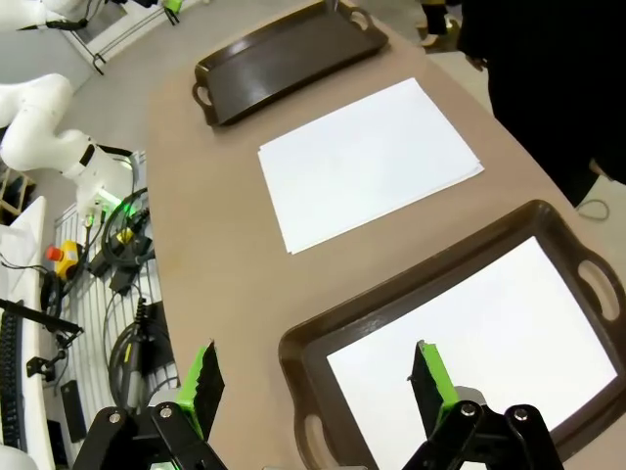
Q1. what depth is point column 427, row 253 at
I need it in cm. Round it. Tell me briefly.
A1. The camera is separated from point column 427, row 253 by 43 cm.

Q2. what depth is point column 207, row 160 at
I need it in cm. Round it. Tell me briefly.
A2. The camera is separated from point column 207, row 160 by 62 cm.

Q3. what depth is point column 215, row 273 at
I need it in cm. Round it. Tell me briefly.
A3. The camera is separated from point column 215, row 273 by 51 cm.

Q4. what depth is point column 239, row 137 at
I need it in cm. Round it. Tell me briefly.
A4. The camera is separated from point column 239, row 137 by 62 cm.

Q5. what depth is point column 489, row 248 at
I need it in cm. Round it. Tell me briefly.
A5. The camera is separated from point column 489, row 248 by 40 cm.

